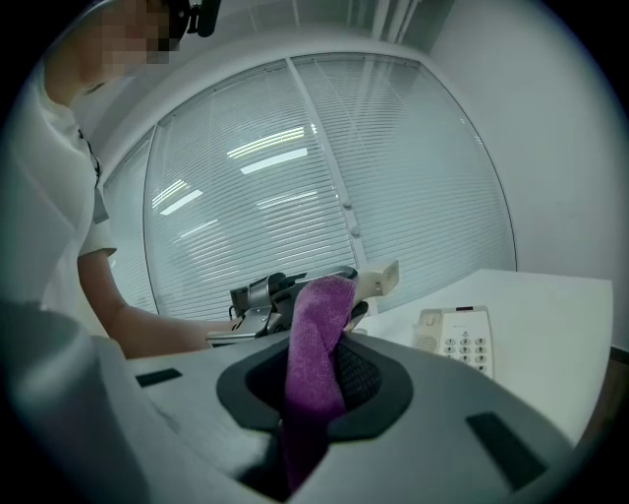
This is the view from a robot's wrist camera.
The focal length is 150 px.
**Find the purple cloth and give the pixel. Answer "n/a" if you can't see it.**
(317, 339)

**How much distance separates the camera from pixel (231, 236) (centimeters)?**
57.3 cm

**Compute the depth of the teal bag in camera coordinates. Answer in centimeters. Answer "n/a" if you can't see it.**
n/a

